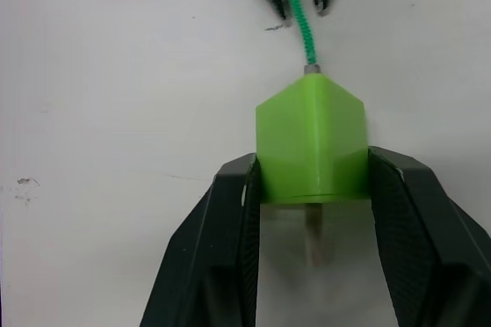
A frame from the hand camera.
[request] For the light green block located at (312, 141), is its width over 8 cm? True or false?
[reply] False
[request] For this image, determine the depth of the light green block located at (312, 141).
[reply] 0.079 m
